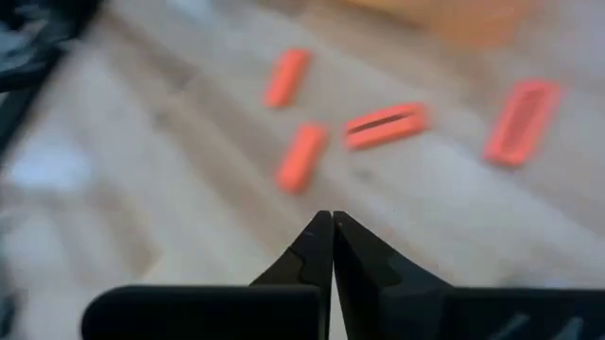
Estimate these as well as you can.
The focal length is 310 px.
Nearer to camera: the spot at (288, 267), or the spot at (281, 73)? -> spot at (288, 267)
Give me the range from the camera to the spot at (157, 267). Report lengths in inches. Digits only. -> 12.2
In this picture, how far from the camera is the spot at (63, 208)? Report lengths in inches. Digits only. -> 16.0
